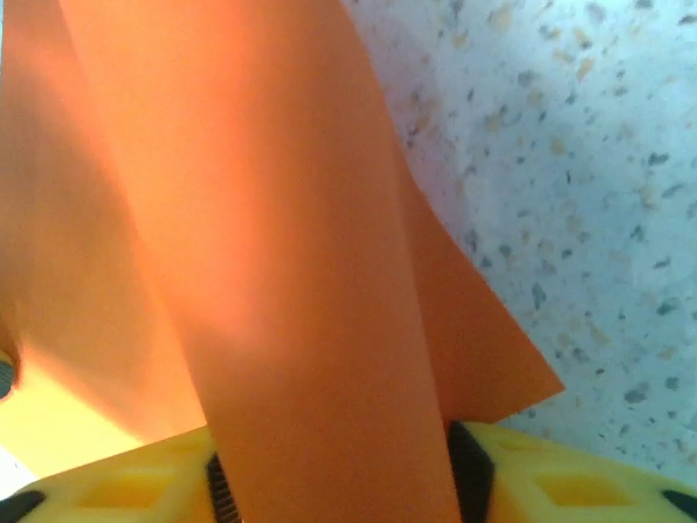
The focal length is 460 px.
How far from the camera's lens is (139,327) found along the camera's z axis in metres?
0.120

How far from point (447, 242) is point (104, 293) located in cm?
9.3

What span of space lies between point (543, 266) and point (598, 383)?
2.3 cm

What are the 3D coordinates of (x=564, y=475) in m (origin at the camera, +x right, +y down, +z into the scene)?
(0.033, 0.032, 0.068)

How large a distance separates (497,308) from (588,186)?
25 millimetres

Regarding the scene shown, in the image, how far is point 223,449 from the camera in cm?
7.1

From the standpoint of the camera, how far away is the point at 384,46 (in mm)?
82

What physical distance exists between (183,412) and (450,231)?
0.283 ft

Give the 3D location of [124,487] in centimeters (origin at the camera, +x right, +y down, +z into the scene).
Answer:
(-3.5, 3.5, 6.9)

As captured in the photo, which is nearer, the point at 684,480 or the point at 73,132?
the point at 684,480

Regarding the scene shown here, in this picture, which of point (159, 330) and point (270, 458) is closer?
point (270, 458)

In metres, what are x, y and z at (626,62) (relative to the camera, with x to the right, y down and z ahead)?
(0.042, -0.030, 0.070)

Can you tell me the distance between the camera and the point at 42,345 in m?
0.138

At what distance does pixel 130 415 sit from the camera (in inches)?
5.12

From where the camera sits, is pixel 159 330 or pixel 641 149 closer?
pixel 641 149

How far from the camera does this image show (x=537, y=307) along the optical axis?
8.2 centimetres

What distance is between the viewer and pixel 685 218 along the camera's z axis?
0.071 m

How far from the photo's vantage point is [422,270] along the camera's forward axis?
0.084 m

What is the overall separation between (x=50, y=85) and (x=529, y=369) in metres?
0.128

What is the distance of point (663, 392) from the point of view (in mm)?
77

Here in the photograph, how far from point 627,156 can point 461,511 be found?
0.069 meters
